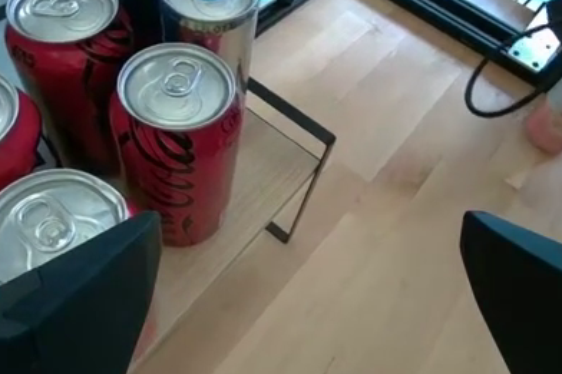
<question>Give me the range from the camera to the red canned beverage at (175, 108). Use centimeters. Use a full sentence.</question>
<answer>Measured from the camera, the red canned beverage at (175, 108) is 21.0 cm away.</answer>
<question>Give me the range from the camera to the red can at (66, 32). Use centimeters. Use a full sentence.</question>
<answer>Measured from the camera, the red can at (66, 32) is 22.7 cm away.</answer>
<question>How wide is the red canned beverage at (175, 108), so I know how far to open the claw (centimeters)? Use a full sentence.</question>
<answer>The true width of the red canned beverage at (175, 108) is 5.6 cm.</answer>
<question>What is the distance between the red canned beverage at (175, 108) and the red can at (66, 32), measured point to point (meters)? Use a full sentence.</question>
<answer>As the crow flies, the red canned beverage at (175, 108) to the red can at (66, 32) is 0.071 m.</answer>
